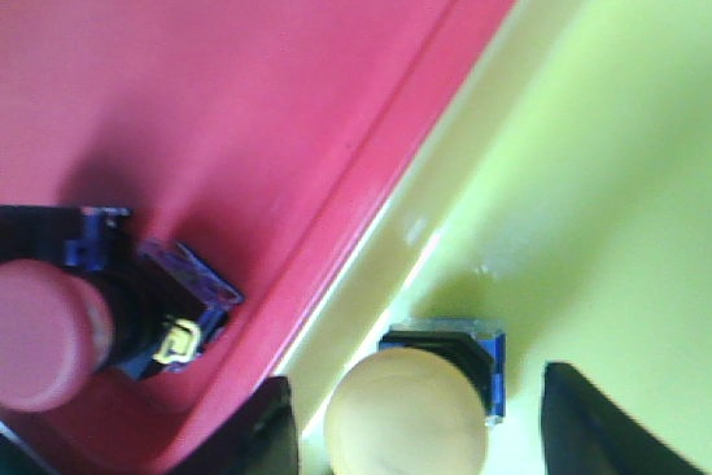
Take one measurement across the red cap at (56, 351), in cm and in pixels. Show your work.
Physical size ≈ 3.5 cm
Opposite edges: (56, 267), (56, 405)
Size in pixels = 405 - 267 = 138 px
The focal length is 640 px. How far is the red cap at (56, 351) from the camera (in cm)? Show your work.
Depth = focal length × physical size / size in pixels = 640 × 3.5 / 138 = 16.2 cm
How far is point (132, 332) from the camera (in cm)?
18.5
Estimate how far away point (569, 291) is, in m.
0.208
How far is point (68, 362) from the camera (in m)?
0.159
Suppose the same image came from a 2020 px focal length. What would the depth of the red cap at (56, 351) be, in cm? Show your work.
Depth = focal length × physical size / size in pixels = 2020 × 3.5 / 138 = 51.2 cm
